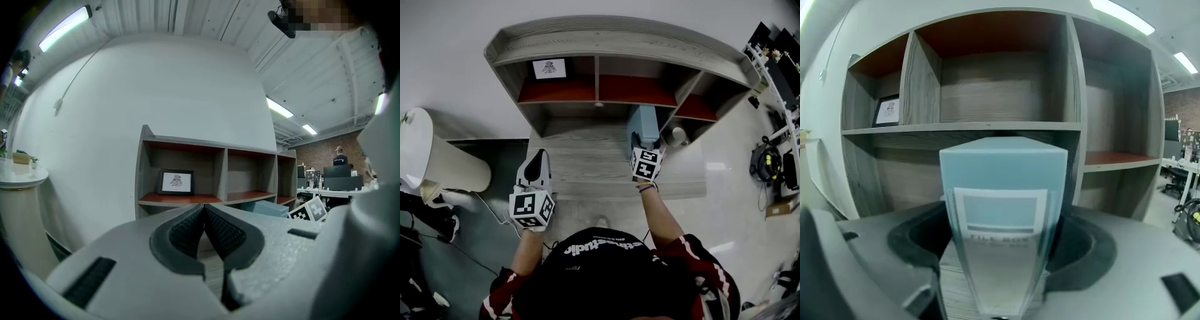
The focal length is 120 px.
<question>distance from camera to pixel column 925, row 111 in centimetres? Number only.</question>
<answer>23.1</answer>
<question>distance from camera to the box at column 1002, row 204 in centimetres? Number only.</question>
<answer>5.7</answer>
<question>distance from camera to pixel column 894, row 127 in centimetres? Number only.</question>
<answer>17.4</answer>
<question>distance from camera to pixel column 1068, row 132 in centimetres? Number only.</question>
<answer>19.1</answer>
